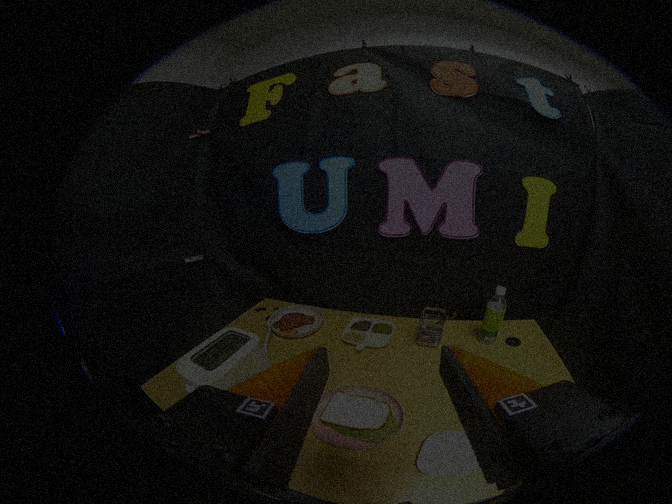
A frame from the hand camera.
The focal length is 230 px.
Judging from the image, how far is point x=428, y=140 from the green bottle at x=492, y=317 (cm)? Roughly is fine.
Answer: 67 centimeters
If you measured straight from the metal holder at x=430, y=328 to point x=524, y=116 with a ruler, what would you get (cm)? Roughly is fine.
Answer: 93 centimeters
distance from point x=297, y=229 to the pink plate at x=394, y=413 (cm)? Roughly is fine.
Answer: 76 centimeters
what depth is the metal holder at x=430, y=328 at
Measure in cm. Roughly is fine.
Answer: 58 centimeters
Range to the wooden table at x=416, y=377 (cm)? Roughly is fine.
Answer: 46 centimeters
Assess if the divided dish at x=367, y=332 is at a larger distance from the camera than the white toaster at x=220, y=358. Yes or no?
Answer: yes
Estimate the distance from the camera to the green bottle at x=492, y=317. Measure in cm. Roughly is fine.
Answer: 50 centimeters
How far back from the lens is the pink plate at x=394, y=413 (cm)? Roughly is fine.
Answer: 34 centimeters
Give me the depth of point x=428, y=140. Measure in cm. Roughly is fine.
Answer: 63 centimeters
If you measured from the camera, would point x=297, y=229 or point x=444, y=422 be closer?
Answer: point x=444, y=422
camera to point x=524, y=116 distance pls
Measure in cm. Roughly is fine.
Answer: 47 centimeters
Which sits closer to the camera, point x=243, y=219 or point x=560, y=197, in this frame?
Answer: point x=560, y=197
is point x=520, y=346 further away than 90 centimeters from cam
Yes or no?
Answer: no
